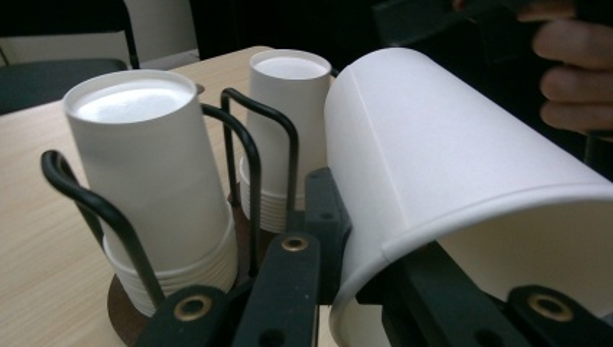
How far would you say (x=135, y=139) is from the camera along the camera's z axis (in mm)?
127

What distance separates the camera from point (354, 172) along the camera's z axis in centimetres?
9.0

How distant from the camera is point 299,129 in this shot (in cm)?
21.0

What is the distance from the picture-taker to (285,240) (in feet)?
0.235

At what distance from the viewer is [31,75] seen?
3.097ft

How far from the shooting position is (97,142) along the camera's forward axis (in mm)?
126

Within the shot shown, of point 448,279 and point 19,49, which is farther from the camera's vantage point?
point 19,49

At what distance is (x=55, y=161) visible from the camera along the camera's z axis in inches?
5.38

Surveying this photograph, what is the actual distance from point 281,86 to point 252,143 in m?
0.048

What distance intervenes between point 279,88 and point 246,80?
1.196ft

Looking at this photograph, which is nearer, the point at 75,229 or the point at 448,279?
the point at 448,279

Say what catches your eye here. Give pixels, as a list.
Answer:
- black wire rack [246, 145]

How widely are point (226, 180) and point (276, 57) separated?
155 mm

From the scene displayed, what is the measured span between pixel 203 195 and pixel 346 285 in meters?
0.113

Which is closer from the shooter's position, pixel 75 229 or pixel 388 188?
pixel 388 188

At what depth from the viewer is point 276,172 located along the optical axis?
227 mm

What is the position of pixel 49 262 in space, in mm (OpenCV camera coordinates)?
(-196, 68, 238)

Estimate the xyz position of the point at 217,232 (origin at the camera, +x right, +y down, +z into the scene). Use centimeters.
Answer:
(-5.2, 3.4, 18.3)
